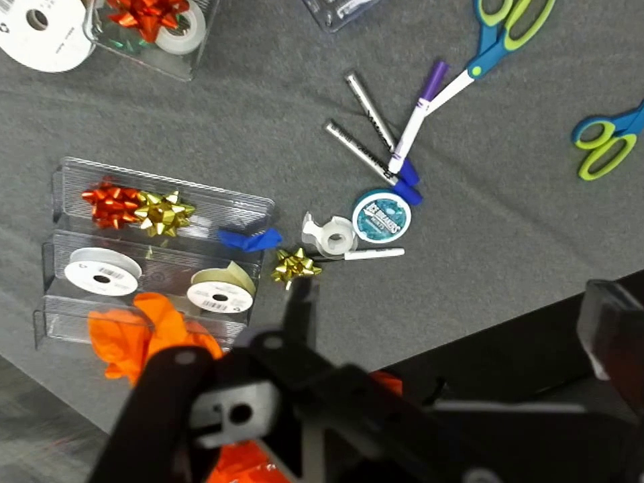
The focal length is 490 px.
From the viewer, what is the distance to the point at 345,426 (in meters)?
0.084

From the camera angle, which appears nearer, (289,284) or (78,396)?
(289,284)

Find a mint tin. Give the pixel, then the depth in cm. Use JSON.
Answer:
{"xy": [382, 217], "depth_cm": 64.7}

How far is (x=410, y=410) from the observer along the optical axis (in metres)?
0.085

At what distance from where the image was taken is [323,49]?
1.780ft

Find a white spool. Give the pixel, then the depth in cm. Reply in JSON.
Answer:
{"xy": [221, 296], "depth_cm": 64.0}

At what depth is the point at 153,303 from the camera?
61.7 centimetres

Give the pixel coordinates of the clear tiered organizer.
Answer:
(229, 207)

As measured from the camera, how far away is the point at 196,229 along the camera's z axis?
26.14 inches

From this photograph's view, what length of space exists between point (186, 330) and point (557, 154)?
0.533 meters

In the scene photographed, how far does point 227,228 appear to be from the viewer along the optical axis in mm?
666

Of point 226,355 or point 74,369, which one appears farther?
point 74,369

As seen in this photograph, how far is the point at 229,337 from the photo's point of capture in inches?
27.70

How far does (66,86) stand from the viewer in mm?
563

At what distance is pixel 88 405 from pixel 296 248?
1.600ft

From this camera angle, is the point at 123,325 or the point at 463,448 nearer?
the point at 463,448

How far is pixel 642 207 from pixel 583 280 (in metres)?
0.142

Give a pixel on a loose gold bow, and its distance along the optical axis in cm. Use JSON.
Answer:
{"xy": [296, 265], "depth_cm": 68.7}

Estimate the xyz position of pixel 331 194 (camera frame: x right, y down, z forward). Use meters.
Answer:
(0.012, -0.062, 0.646)

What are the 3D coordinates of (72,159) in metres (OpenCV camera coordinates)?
(-0.295, -0.098, 0.612)

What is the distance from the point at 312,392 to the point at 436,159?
0.563 meters
